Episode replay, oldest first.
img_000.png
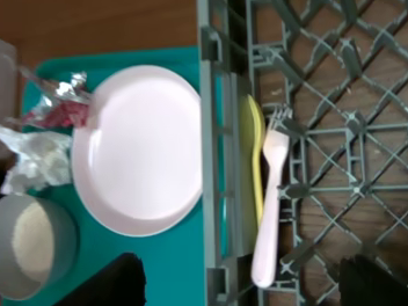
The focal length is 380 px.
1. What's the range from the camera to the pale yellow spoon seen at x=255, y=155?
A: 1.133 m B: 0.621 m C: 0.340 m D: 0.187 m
C: 0.340 m
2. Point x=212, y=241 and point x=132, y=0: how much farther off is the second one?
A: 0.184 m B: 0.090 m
A: 0.184 m
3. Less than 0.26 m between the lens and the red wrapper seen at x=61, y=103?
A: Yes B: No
B: No
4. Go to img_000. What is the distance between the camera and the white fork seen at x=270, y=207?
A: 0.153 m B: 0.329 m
B: 0.329 m
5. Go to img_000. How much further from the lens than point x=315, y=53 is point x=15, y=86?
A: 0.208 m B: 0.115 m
A: 0.208 m
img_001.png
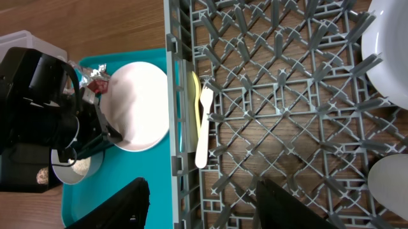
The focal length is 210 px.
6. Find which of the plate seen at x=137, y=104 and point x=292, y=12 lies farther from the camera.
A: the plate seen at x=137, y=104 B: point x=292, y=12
A: the plate seen at x=137, y=104
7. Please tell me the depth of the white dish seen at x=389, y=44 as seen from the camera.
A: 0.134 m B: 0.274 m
B: 0.274 m
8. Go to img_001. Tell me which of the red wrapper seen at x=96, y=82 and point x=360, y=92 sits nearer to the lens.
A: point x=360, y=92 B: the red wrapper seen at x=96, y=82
A: point x=360, y=92
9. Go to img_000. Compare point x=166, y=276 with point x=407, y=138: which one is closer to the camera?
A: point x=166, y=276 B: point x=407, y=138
B: point x=407, y=138
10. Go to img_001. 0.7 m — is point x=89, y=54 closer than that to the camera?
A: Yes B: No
A: Yes
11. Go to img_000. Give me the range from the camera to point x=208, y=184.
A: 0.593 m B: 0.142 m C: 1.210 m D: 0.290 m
D: 0.290 m
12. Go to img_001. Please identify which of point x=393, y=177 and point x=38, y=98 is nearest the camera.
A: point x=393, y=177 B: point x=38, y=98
A: point x=393, y=177
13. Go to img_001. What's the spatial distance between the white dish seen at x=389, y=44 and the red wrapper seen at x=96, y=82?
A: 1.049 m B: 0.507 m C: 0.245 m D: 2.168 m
B: 0.507 m
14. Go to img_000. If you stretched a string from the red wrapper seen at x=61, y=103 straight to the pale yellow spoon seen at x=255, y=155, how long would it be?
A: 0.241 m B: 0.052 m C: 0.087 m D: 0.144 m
A: 0.241 m
